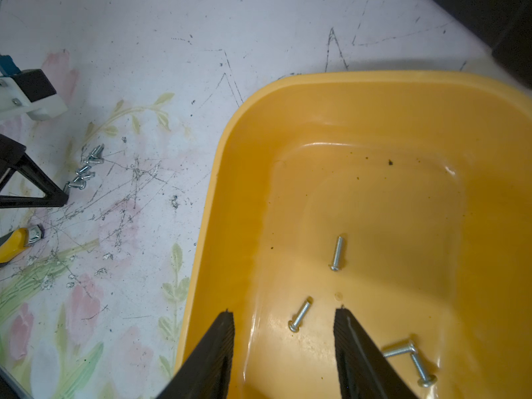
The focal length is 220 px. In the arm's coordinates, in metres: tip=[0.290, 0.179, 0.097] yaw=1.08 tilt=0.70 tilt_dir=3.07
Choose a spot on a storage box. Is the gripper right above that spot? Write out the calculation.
Storage box: at (449, 103)
Where the gripper would land: (317, 285)
Error right in the picture ≈ 0.077 m
Error up in the picture ≈ 0.094 m
Picture right, in the arm's axes = (cos(yaw), sin(yaw)) = (cos(1.08), sin(1.08)) = (0.471, 0.882)
Picture up, in the arm's axes = (-sin(yaw), cos(yaw)) = (-0.882, 0.471)
Move = error right × picture right + error up × picture up = 0.077 × (0.471, 0.882) + 0.094 × (-0.882, 0.471) = (-0.047, 0.112) m
New position = tip + move = (0.290, 0.179) + (-0.047, 0.112) = (0.243, 0.291) m
Distance to move = √((-0.047)² + 0.112²) = 0.121 m
Lined up (within 0.02 m)? 0.121 ≥ 0.02, so no
